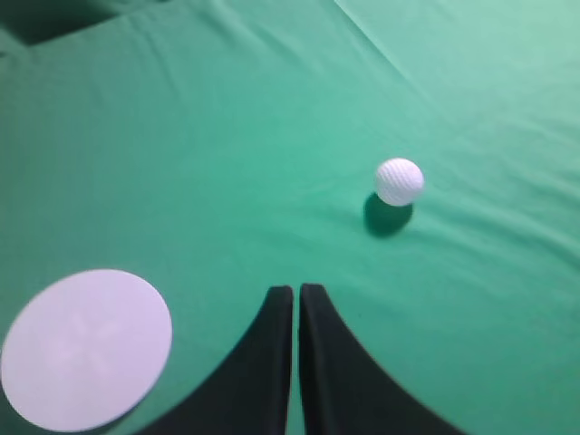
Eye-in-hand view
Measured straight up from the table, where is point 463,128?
0.0 centimeters
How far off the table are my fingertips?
21.2 centimeters
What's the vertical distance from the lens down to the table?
33.0 centimeters
